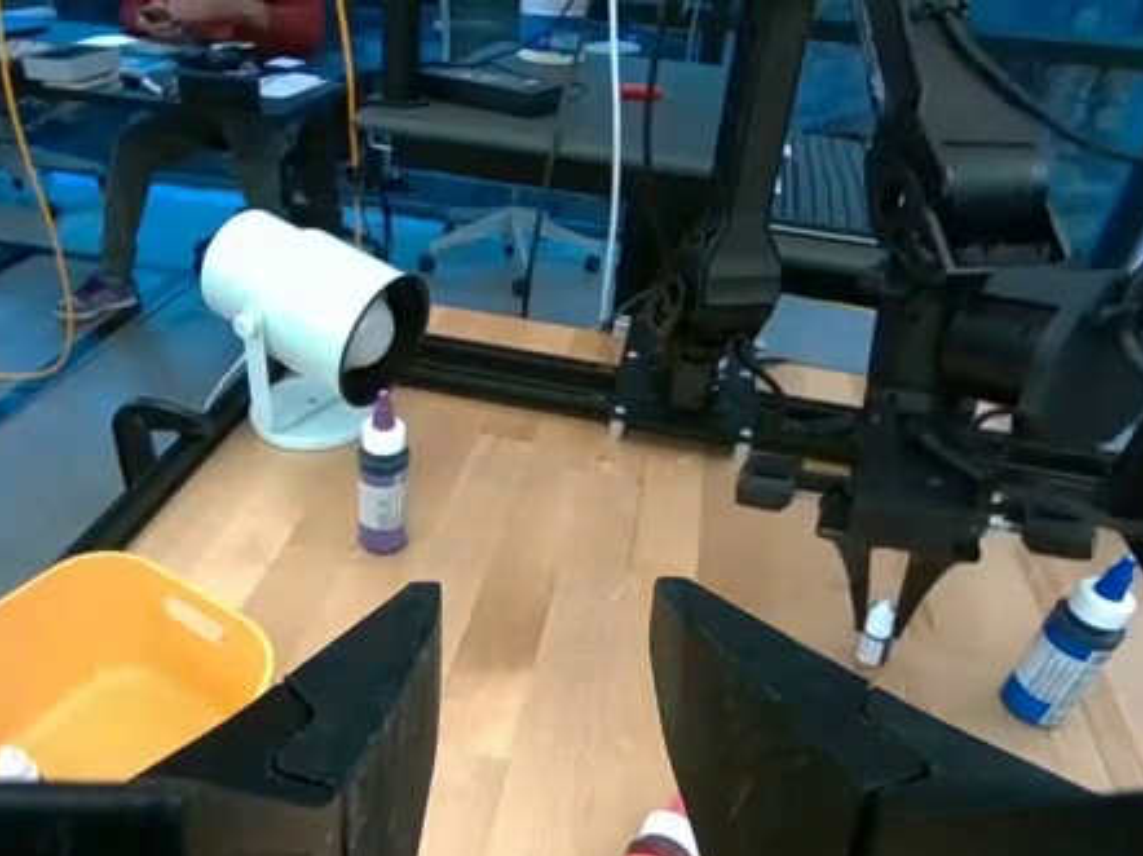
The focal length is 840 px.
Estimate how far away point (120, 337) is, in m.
2.718
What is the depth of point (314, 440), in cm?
69.4
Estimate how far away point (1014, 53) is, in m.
3.280
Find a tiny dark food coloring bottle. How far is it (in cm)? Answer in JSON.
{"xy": [381, 469], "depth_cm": 55.5}
